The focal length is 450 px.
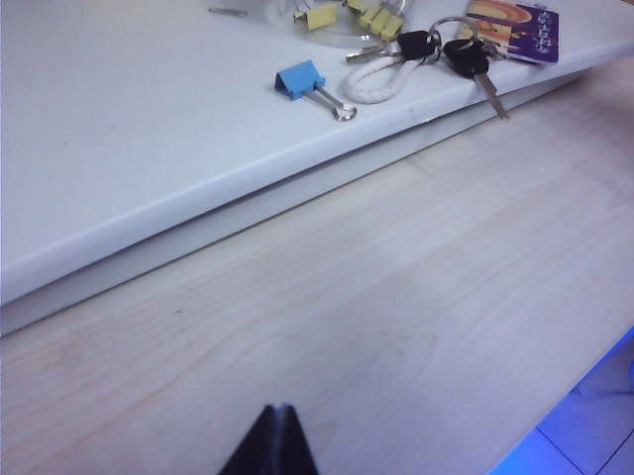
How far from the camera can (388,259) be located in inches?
10.13

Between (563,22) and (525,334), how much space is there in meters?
0.27

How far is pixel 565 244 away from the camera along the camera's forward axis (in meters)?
0.28

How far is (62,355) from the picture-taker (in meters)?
0.20

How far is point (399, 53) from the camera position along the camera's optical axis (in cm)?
28.3

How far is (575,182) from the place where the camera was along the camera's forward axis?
0.32 metres

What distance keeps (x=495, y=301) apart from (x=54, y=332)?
0.721 feet

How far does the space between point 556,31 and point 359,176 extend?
0.629ft

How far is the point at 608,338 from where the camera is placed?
234 millimetres

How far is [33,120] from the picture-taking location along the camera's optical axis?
220 mm

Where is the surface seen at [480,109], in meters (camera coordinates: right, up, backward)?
(0.112, 0.093, -0.324)

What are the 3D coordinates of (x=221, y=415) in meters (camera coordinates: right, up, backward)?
(-0.044, -0.074, -0.190)

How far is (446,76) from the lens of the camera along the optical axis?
11.18 inches

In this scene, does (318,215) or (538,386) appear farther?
(318,215)

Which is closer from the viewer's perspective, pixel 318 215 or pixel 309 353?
pixel 309 353

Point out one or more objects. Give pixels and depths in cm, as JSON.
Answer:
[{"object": "pale-yellow clips", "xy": [372, 15], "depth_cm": 31.0}, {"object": "blue clip", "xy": [300, 80], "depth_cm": 25.3}]

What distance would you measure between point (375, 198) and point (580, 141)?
0.607 feet

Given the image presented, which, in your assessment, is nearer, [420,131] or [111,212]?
[111,212]
